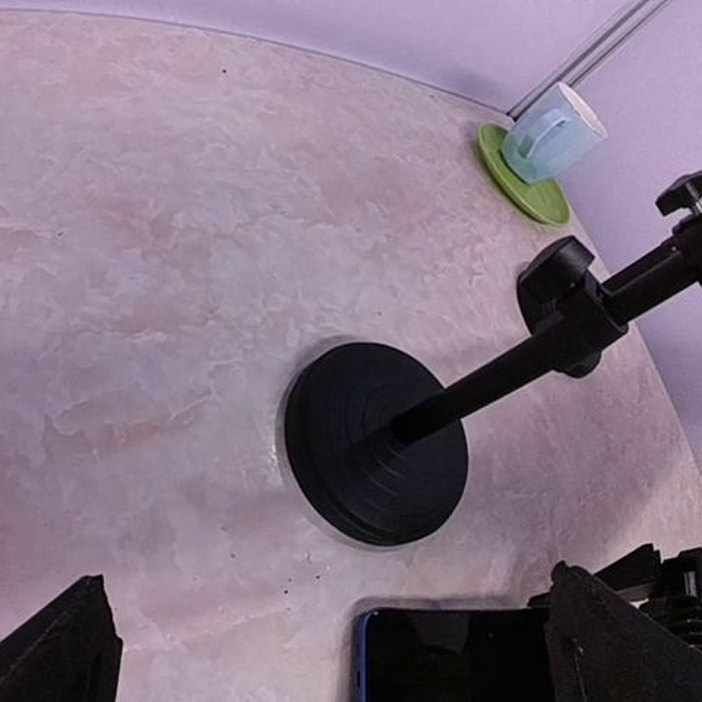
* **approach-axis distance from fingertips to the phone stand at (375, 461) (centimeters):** 14
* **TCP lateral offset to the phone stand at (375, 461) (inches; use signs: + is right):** 1
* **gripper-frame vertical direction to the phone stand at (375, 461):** down
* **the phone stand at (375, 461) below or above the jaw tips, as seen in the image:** above
